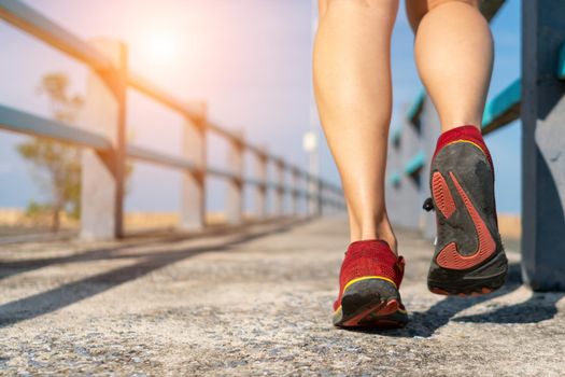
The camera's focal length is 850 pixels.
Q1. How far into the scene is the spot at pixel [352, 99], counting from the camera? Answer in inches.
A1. 46.0in

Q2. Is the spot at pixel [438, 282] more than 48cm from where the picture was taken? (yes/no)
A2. yes

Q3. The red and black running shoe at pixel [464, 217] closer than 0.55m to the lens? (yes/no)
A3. no

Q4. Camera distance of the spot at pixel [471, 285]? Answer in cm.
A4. 110.4cm

